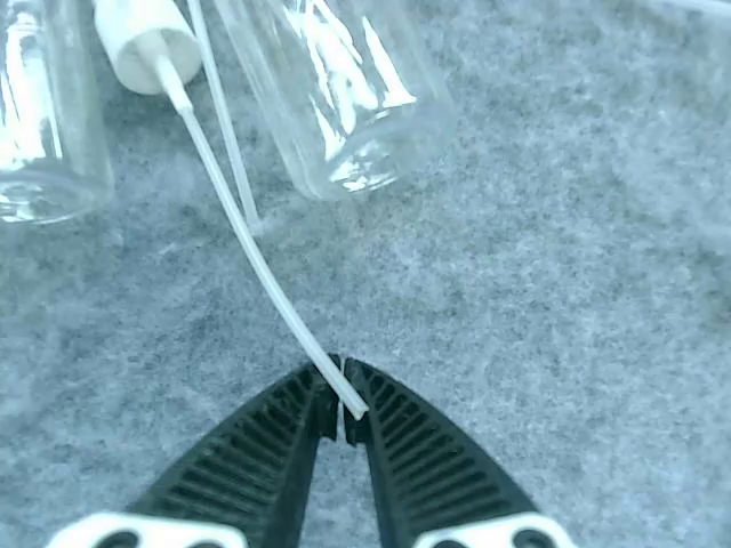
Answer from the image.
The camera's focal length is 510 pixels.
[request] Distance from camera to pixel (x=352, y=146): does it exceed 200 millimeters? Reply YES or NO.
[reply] NO
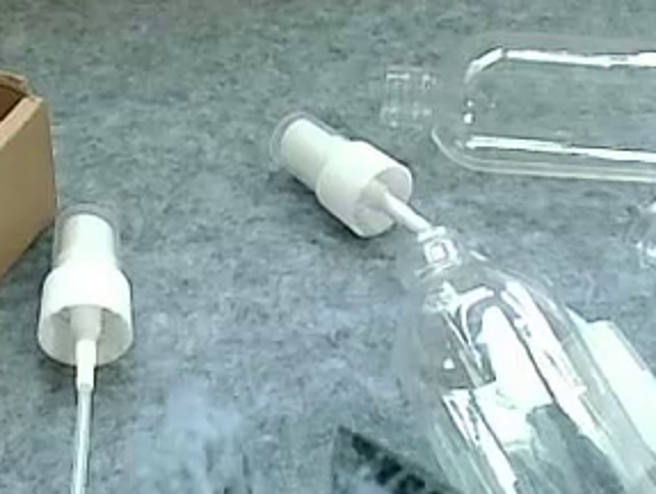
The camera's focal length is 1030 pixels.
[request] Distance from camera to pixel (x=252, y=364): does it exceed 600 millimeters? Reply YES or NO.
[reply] NO
